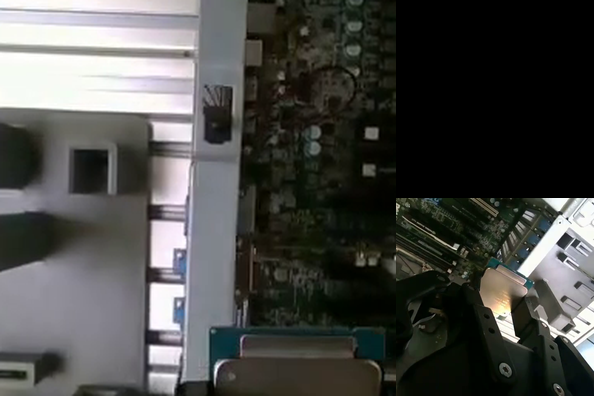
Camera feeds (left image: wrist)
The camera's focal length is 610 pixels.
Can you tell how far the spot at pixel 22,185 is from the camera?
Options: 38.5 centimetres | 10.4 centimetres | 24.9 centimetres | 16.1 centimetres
38.5 centimetres
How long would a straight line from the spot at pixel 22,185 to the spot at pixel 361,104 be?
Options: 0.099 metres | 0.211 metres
0.211 metres
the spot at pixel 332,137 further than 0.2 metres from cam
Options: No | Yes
Yes
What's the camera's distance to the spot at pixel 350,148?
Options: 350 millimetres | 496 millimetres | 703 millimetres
350 millimetres
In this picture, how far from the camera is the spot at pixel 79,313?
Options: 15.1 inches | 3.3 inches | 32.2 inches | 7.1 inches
15.1 inches
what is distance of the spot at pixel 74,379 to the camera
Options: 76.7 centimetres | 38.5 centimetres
38.5 centimetres
